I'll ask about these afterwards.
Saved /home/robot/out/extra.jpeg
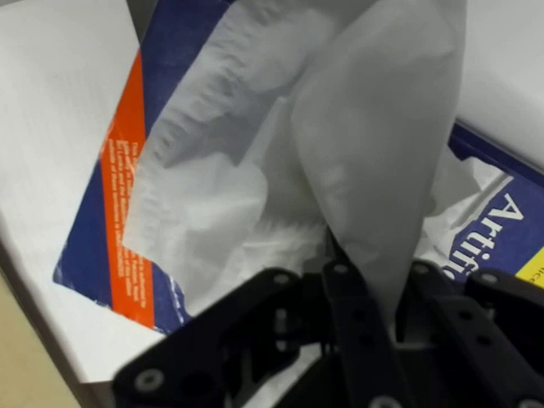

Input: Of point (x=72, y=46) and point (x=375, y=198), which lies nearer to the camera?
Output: Point (x=375, y=198).
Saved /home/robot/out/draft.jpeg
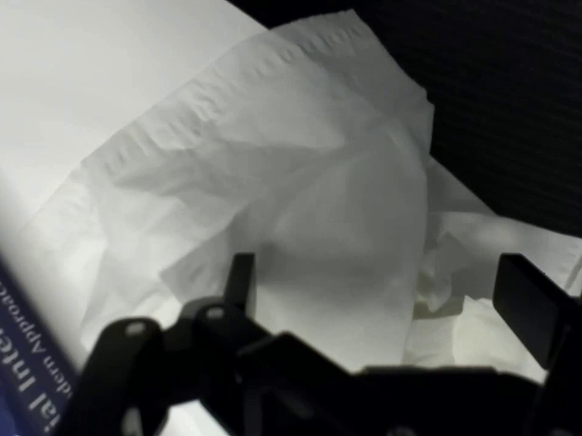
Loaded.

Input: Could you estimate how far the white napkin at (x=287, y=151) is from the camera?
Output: 183 mm.
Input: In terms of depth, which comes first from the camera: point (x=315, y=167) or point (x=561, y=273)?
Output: Point (x=315, y=167).
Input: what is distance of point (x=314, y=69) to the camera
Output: 190 mm.
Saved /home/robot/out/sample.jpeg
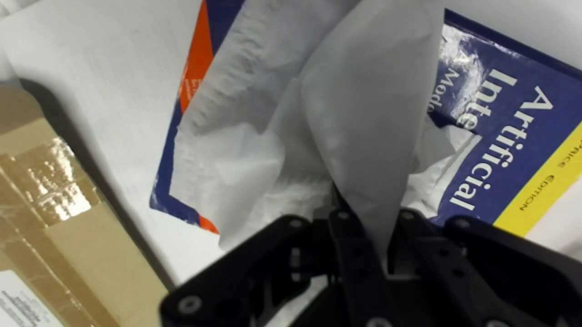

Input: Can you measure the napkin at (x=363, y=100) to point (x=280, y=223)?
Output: 65 mm.
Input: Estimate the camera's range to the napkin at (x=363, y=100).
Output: 144 mm.
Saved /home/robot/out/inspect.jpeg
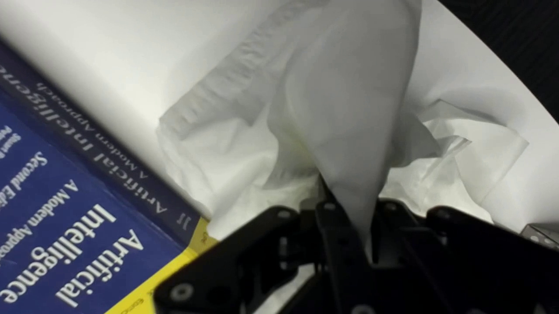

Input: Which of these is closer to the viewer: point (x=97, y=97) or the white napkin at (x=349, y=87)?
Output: The white napkin at (x=349, y=87).
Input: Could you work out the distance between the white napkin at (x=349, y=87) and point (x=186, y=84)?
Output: 123 mm.
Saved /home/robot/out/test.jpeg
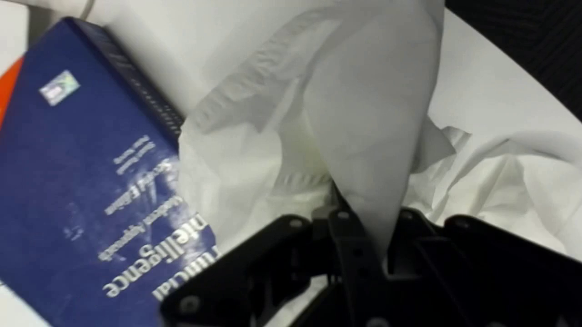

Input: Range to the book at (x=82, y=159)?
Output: 227 mm.
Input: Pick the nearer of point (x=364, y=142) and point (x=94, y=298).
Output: Point (x=364, y=142).
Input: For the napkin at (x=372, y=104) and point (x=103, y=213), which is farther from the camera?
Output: Point (x=103, y=213).
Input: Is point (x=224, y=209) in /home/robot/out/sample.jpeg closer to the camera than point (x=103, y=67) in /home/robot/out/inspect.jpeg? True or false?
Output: True.
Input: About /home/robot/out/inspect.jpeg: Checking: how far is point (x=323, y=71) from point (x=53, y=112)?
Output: 169 mm.
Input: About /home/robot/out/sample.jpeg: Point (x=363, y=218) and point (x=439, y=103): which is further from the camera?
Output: Point (x=439, y=103).
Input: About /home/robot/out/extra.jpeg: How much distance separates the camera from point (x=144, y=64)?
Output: 188 mm.
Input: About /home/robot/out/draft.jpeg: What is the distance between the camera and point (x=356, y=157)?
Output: 177 mm.
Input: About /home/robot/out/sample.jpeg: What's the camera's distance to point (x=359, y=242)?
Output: 103 mm.
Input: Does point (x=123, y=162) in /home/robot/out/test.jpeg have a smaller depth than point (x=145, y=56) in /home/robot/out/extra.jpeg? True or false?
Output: False.
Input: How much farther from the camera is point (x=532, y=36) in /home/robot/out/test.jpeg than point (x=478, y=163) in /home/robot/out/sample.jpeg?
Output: 805 mm.
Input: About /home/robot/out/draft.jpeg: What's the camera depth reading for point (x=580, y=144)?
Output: 987 mm.
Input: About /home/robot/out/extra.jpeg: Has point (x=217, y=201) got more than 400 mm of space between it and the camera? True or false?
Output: False.
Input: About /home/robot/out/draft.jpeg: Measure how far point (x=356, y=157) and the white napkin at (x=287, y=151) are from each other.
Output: 29 mm.
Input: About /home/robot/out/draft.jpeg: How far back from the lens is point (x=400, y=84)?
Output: 195 mm.
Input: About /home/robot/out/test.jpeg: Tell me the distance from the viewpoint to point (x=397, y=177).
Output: 137 mm.
